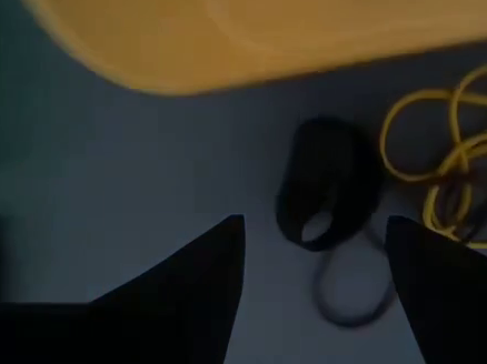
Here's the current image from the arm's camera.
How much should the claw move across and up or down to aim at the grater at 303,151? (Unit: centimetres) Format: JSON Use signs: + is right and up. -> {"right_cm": null, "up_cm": null}
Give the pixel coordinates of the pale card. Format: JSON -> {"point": null}
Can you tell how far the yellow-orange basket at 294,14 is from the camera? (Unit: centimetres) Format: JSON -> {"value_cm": 14}
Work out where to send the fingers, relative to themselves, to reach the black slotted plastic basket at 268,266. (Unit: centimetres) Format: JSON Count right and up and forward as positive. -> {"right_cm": null, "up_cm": null, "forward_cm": null}
